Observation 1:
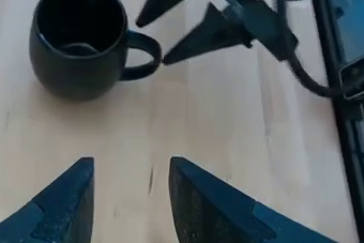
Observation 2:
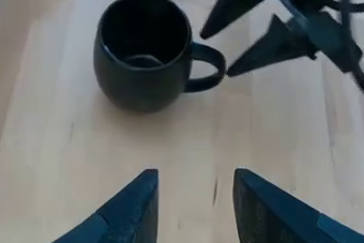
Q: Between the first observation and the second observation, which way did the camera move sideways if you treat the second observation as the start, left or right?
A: right
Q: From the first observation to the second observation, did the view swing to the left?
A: yes
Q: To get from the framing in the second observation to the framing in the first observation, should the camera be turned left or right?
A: right
